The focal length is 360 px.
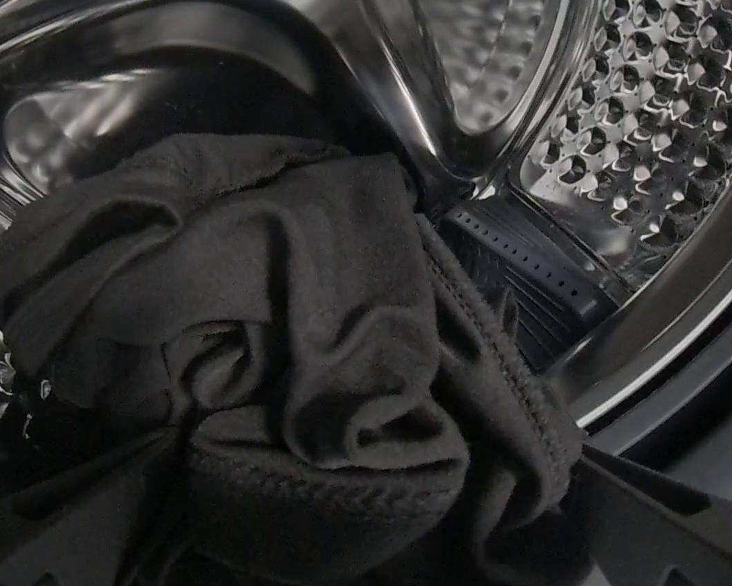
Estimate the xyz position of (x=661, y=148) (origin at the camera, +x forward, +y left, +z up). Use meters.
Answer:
(0.192, -0.204, 0.093)

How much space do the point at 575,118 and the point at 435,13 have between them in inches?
5.68

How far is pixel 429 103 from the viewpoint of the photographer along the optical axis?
239 mm

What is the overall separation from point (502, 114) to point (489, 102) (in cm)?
2.1

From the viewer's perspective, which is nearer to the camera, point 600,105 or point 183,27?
point 183,27

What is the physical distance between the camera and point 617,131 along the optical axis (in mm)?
219

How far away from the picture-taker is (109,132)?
0.19 metres

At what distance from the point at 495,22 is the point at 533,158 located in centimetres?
12.0

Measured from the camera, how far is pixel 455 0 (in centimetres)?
20.1

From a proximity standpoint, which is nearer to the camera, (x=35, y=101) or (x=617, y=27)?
(x=35, y=101)

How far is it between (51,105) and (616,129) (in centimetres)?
39.5

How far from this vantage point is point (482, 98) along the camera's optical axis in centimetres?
26.6

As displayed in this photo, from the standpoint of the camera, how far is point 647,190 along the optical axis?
204 mm

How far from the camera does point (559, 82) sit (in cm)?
26.2

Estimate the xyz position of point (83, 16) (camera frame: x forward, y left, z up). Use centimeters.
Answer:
(12.6, 15.5, 14.8)

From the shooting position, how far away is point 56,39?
130mm

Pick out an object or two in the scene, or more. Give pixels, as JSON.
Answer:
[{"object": "dark garment", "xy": [312, 377]}]

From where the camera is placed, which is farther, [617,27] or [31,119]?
[617,27]
